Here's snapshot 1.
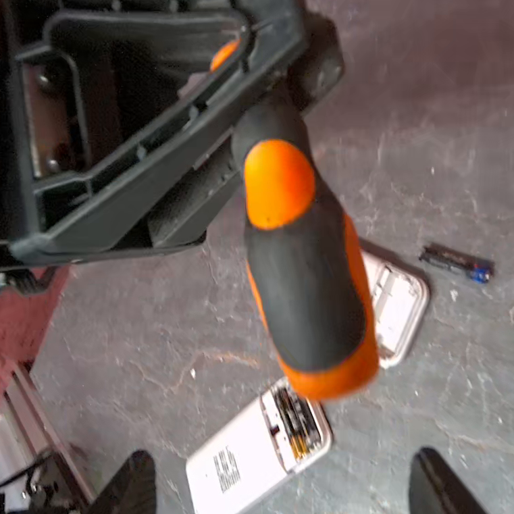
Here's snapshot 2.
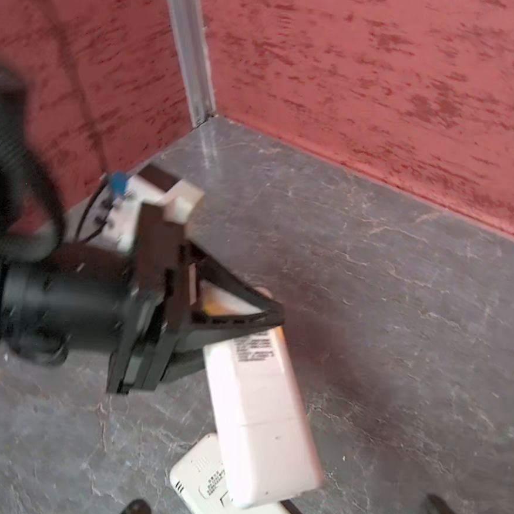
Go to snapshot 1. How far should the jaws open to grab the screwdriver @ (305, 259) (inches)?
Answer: 0.9 inches
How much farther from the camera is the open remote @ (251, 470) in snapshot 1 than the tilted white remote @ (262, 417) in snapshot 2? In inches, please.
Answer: 3.8 inches
